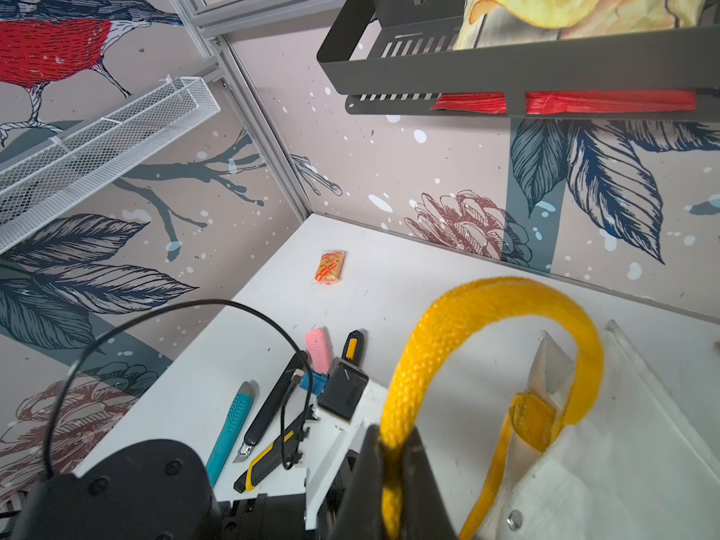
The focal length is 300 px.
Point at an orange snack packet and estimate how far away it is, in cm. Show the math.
Position in the image: (329, 271)
Endpoints: (326, 284), (332, 250)
Size in pixels = √((332 - 326)² + (284 - 250)²) = 35 px
Actual size ≈ 7.5 cm
Depth = focal length × actual size / size in pixels = 300 × 7.5 / 35 = 64.3 cm
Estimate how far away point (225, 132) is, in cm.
66.0
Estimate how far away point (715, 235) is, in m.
0.40
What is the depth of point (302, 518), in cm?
19.1
